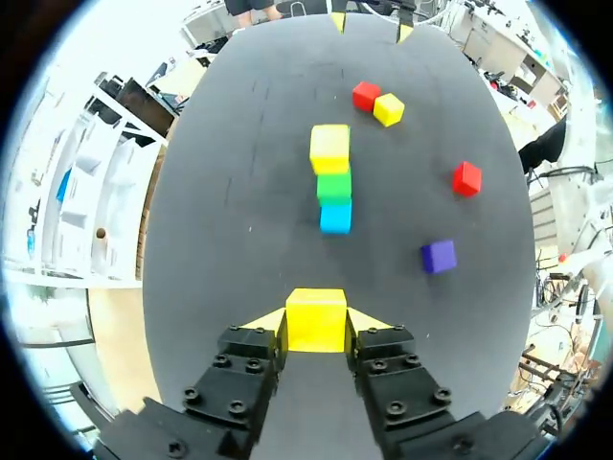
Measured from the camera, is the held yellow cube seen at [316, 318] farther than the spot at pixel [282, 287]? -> nope
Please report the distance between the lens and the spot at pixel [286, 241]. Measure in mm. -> around 236 mm
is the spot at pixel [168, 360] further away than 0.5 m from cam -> nope
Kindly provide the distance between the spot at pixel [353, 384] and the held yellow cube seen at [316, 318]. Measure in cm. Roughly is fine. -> around 18 cm
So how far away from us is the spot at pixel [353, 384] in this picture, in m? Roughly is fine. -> around 0.20 m
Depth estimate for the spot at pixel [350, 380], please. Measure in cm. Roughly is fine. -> around 20 cm
